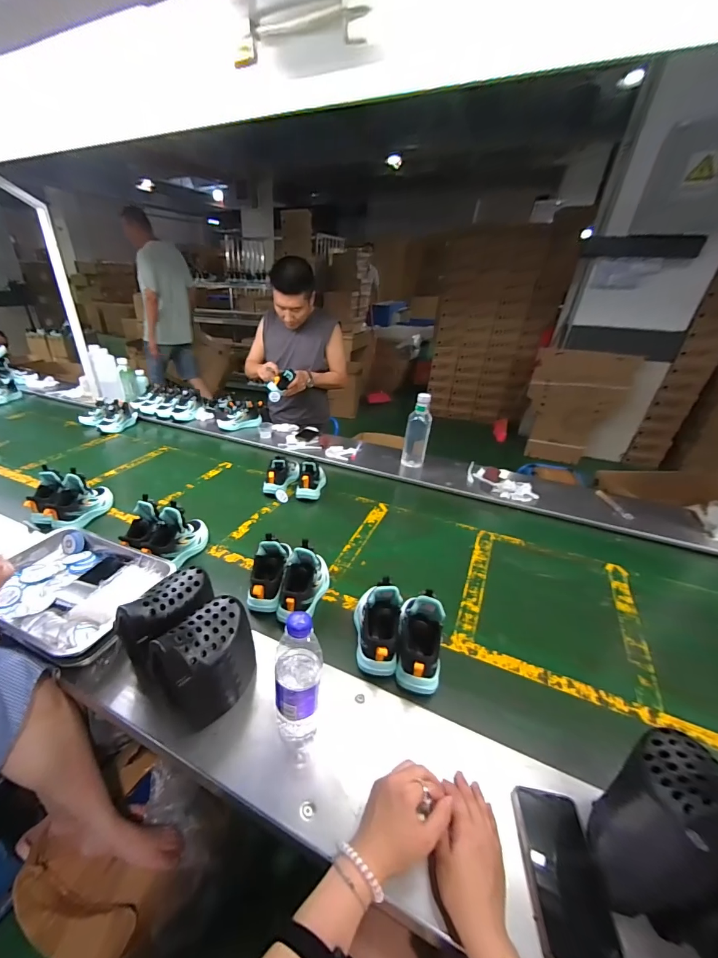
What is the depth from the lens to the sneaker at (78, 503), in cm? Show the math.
Opposite edges: (82, 477), (52, 527)
Physical size across the view ≈ 16.2 cm
Size in pixels = √((82 − 52)² + (527 − 477)²) = 58 px
Focal length ≈ 370 px
Distance from the camera = focal length × physical size ÷ size in pixels = 370 × 16.2 ÷ 58 = 103.3 cm
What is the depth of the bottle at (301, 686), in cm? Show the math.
Opposite edges: (303, 611), (295, 744)
Physical size across the view ≈ 17.9 cm
Size in pixels = √((303 − 295)² + (744 − 611)²) = 133 px
Distance from the camera = focal length × physical size ÷ size in pixels = 370 × 17.9 ÷ 133 = 49.8 cm
